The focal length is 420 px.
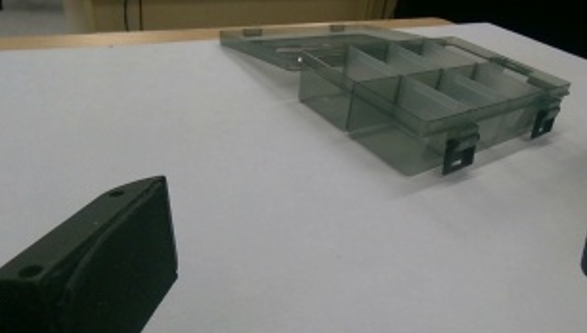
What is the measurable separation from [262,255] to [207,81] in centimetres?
20.5

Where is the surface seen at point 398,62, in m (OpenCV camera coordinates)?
(0.094, -0.092, 0.363)

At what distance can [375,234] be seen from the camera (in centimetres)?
21.5

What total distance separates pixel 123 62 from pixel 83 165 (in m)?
0.158

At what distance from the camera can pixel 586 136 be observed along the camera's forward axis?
1.140 feet

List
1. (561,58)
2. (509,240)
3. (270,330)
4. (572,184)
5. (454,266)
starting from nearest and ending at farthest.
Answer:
(270,330) → (454,266) → (509,240) → (572,184) → (561,58)

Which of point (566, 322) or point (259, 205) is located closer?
point (566, 322)

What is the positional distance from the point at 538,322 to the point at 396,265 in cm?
6.8

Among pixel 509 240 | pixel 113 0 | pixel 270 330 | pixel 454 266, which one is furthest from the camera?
pixel 113 0

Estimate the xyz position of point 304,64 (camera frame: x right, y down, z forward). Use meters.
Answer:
(0.010, -0.077, 0.318)

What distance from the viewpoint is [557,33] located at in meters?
1.083

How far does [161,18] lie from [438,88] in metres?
1.432

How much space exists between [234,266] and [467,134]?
0.551 ft

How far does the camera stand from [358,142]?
0.293 metres

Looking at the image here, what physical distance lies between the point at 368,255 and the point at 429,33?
1.558 feet

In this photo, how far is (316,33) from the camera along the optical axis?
0.502m

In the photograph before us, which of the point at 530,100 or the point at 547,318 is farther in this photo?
the point at 530,100

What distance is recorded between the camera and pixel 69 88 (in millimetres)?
318

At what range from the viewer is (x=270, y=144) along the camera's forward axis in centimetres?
28.3

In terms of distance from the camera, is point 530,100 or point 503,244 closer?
point 503,244

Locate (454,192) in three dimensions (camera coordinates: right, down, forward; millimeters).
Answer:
(102, 16, 255)

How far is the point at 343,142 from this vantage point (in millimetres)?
293

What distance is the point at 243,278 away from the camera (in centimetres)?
18.4
